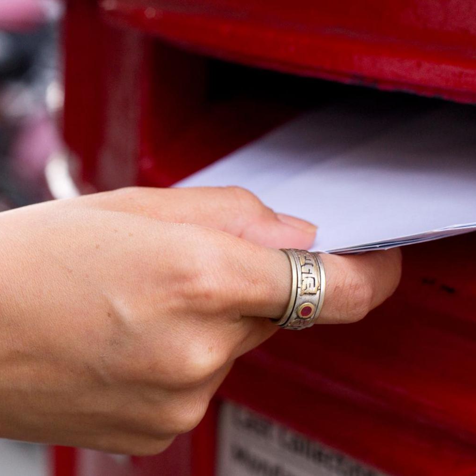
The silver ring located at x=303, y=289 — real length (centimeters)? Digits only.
1.9
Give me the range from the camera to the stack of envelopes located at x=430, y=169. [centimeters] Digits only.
37.8
